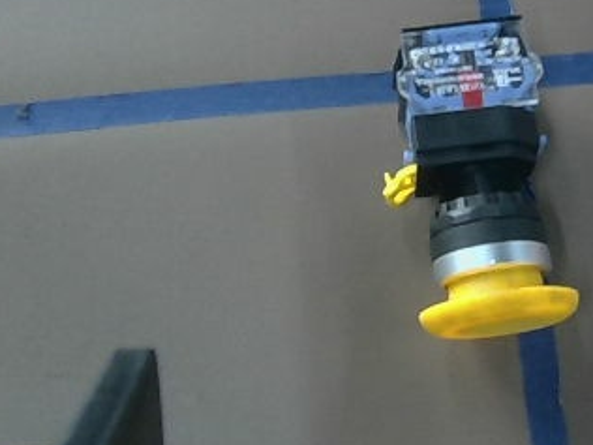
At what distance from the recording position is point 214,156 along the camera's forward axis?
24.9cm

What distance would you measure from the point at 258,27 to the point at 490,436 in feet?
0.431

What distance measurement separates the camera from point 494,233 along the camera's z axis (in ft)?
0.680

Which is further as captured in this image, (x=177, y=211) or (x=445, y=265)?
(x=177, y=211)

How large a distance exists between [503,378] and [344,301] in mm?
46

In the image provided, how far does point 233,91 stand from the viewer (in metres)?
0.253

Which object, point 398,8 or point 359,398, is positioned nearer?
point 359,398

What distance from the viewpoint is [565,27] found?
9.75 inches

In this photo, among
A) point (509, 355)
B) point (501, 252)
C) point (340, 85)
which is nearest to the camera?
point (501, 252)

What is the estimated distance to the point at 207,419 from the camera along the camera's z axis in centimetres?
23.3

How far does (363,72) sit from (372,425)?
9.8cm

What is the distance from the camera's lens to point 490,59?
0.218 m

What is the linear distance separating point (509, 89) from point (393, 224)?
49 mm

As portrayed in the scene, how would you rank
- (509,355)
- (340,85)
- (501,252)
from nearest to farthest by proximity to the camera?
(501,252) < (509,355) < (340,85)

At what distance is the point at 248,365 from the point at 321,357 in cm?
1.9

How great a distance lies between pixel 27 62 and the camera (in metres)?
0.261

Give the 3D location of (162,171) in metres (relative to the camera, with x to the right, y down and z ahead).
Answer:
(-0.038, -0.014, 0.249)

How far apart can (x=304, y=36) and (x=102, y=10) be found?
0.201 ft

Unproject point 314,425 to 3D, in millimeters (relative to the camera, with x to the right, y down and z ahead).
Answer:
(5, 52, 230)

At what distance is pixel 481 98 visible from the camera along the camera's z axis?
21.6 cm

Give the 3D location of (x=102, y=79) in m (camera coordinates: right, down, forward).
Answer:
(-0.056, -0.042, 0.257)

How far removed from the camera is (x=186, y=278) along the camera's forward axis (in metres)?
0.242

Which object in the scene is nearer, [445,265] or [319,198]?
[445,265]
